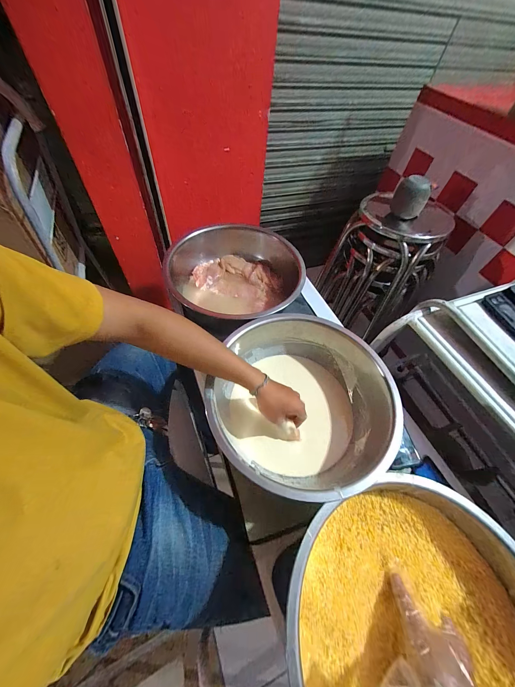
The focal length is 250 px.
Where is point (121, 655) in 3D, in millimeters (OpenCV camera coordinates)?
(-316, 724, 581)

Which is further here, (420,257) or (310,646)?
(420,257)

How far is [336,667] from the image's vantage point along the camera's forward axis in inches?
13.25

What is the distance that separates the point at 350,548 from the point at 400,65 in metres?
1.652

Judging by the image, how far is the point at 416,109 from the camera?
2.943 ft

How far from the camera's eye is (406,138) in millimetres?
991

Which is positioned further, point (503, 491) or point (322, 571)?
point (503, 491)

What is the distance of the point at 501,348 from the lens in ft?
1.647

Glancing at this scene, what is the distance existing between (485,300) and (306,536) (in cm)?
60.4

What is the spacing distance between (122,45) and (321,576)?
1.090 m

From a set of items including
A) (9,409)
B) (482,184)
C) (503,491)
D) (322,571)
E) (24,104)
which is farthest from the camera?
(503,491)

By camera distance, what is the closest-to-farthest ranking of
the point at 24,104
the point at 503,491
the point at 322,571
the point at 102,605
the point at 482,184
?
the point at 102,605 < the point at 322,571 < the point at 24,104 < the point at 482,184 < the point at 503,491

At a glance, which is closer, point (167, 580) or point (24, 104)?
point (167, 580)

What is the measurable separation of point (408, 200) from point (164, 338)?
0.836 meters

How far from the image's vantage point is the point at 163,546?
1.322 ft

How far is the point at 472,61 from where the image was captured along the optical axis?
43.95 inches

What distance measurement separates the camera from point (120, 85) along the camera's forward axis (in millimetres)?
621

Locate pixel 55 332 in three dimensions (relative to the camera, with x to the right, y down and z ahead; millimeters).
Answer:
(-219, -12, 272)

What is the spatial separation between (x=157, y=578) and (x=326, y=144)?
68.6 centimetres

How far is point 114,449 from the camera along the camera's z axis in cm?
37.4

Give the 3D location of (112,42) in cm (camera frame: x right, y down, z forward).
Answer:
(-31.9, -66.1, 55.0)

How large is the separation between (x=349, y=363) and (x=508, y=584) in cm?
40.7

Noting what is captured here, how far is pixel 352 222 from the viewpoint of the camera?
2.726 ft
